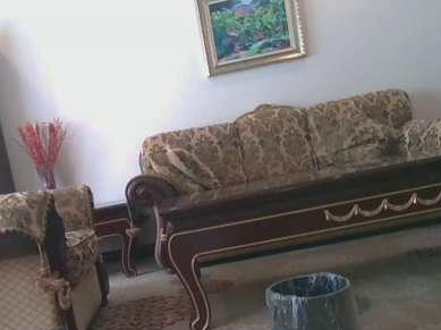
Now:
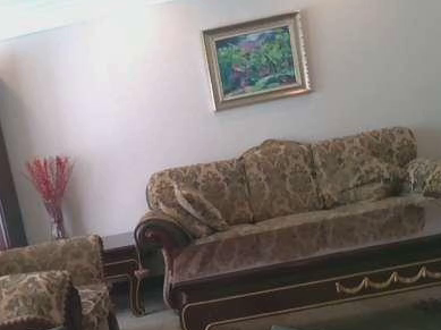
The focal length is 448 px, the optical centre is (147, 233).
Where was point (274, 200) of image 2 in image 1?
[268, 162]
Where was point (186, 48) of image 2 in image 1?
[179, 12]
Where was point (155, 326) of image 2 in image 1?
[146, 282]
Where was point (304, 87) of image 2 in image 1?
[299, 52]
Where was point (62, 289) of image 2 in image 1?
[43, 206]
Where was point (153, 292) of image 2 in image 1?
[145, 259]
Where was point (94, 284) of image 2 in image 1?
[82, 229]
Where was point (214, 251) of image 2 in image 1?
[204, 194]
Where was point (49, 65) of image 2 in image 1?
[41, 30]
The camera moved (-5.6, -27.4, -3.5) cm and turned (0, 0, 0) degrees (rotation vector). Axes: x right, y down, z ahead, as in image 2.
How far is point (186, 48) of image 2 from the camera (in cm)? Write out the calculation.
In image 1: (179, 12)
Lens distortion: small
With the camera's turn undone = (179, 12) rotated by (0, 0, 0) degrees = (179, 12)
Parallax in y = 12 − 48 = -36 px
Pixels from centre = 12 − 233 = -221 px
Depth = (focal length × move down − pixels from centre × move ahead) ÷ parallax = (448 × (-27.4) − (-221) × (-3.5)) ÷ (-36) = (-12275.2 − 773.5) ÷ (-36) = -13048.7 ÷ (-36) = 362.5 cm
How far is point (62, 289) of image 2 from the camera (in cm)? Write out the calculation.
In image 1: (43, 206)
Lens distortion: small
With the camera's turn undone = (43, 206) rotated by (0, 0, 0) degrees = (43, 206)
Parallax in y = 206 − 289 = -83 px
Pixels from centre = 206 − 233 = -27 px
Depth = (focal length × move down − pixels from centre × move ahead) ÷ parallax = (448 × (-27.4) − (-27) × (-3.5)) ÷ (-83) = (-12275.2 − 94.5) ÷ (-83) = -12369.7 ÷ (-83) = 149.0 cm
